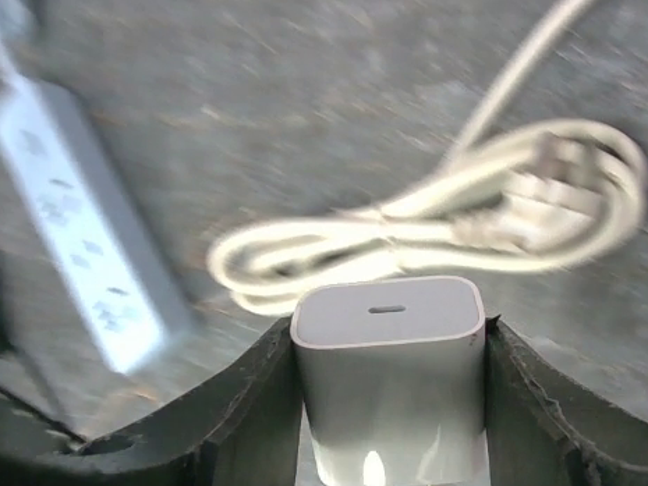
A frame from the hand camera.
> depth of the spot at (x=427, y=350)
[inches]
It's about 4.9 in away.
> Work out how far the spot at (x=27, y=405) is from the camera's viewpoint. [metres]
Approximately 0.413 m.
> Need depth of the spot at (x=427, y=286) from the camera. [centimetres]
It's 13.9 cm away.
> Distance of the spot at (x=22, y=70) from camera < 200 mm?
nope
